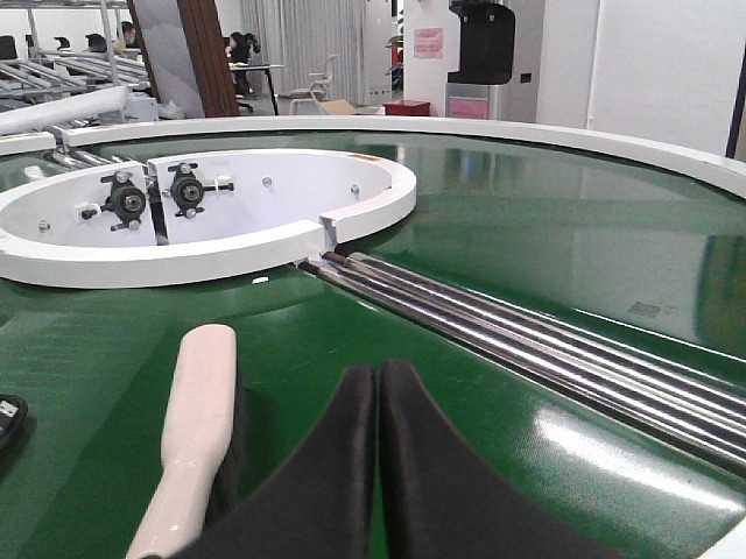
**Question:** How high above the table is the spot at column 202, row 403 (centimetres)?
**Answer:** about 5.8 cm

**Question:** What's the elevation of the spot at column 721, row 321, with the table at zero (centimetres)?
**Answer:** about 0.0 cm

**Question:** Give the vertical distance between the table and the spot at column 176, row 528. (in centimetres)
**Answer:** about 7.7 cm

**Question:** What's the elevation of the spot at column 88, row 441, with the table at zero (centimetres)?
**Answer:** about 0.0 cm

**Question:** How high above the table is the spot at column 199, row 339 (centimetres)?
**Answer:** about 5.8 cm

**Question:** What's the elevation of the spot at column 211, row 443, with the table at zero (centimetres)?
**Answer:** about 6.0 cm

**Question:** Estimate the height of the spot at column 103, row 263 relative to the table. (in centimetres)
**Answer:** about 3.3 cm

